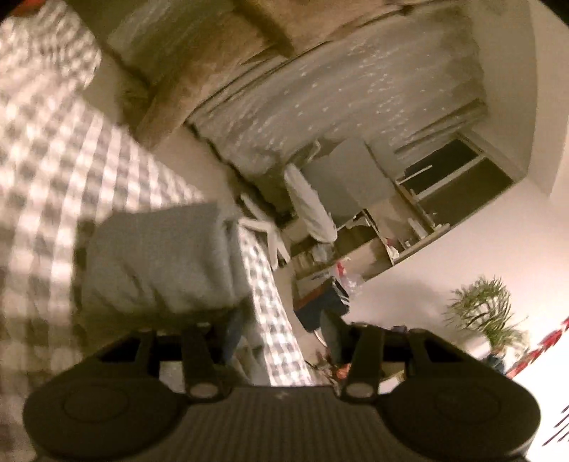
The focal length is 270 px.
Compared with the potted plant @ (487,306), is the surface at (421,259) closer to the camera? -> no
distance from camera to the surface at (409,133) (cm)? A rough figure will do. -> 204 cm
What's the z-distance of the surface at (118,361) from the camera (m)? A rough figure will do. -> 0.07 m
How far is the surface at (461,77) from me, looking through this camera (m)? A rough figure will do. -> 1.62 m
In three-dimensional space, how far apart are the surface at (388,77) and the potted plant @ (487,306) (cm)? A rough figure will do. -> 174 cm
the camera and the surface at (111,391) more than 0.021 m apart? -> yes
